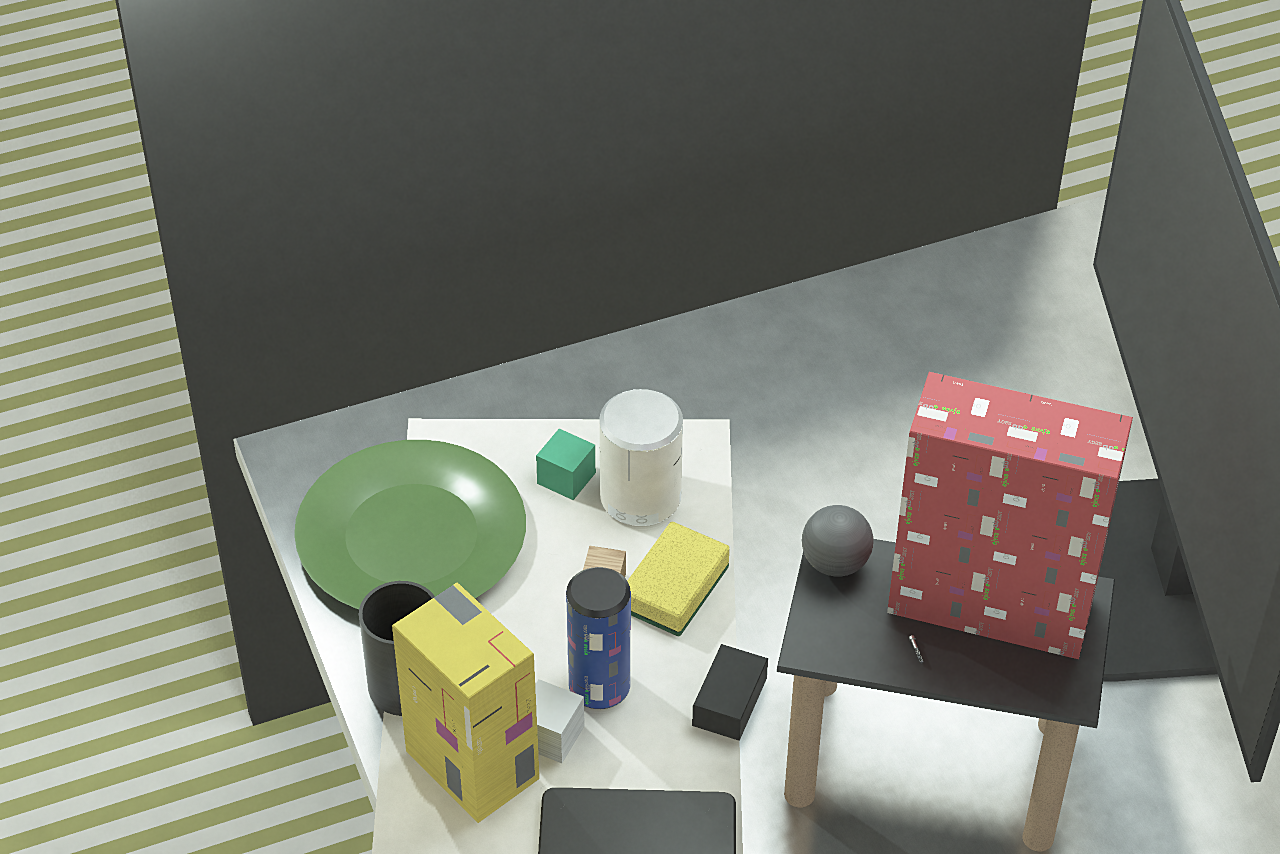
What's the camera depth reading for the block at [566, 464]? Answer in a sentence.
The depth of the block at [566, 464] is 2.29 m.

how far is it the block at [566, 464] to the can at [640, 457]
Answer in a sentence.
The vector from the block at [566, 464] to the can at [640, 457] has a length of 0.10 m.

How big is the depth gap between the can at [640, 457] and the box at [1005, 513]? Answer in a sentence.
Compared with the box at [1005, 513], the can at [640, 457] is farther from the lens by 0.35 m.

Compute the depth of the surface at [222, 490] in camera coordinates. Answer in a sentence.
Relative to the camera, the surface at [222, 490] sits at a depth of 2.65 m.

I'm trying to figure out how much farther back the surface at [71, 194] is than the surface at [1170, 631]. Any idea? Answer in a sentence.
The extra depth of the surface at [71, 194] over the surface at [1170, 631] is 1.37 m.

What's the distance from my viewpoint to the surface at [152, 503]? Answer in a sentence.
The camera depth at the surface at [152, 503] is 3.18 m.

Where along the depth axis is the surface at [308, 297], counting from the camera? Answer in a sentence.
Seen from the camera, the surface at [308, 297] lies at a depth of 2.50 m.

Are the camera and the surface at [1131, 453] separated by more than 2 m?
yes

